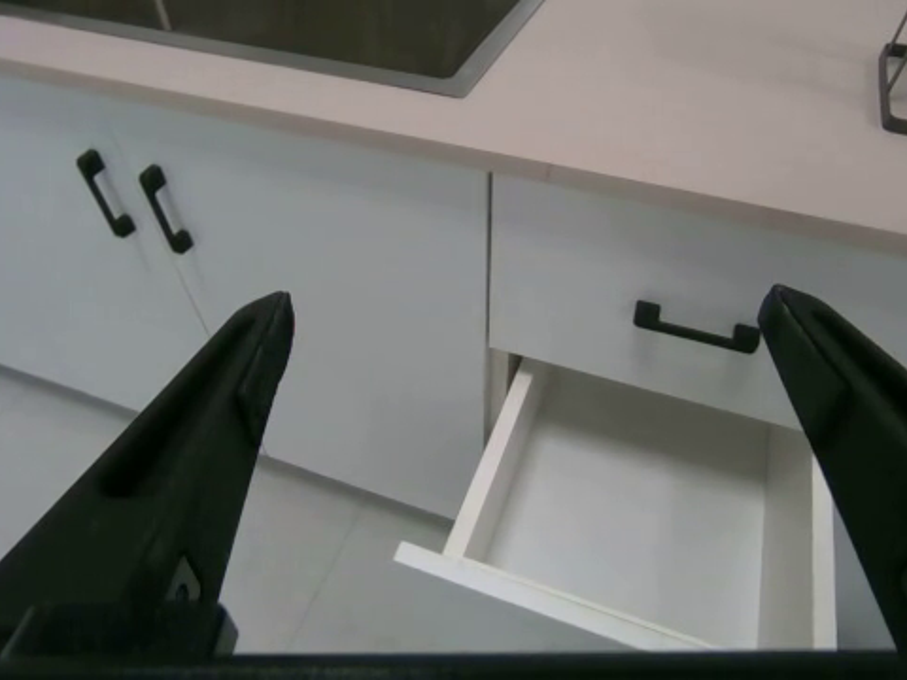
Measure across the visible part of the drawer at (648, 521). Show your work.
True size ~ 32.7 cm
Endpoints: (475, 474), (833, 571)
Size in pixels = sqrt((833 - 475)**2 + (571 - 474)**2) = 371 px
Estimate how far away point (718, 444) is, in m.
0.76
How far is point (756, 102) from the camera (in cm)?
52.0
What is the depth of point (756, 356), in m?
0.53
